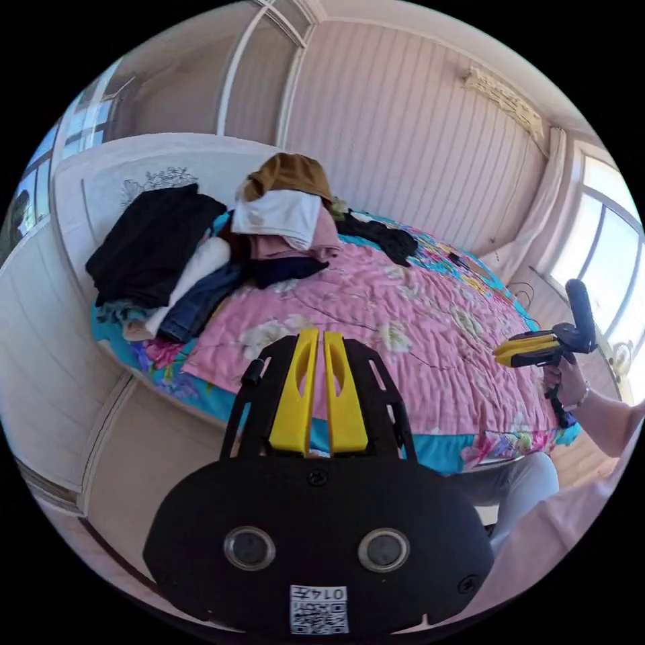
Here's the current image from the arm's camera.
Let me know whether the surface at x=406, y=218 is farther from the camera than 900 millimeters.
yes
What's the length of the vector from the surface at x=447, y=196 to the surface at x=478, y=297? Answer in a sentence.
It comes to 1520 millimeters.
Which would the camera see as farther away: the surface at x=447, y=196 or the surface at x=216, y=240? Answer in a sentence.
The surface at x=447, y=196 is deeper.
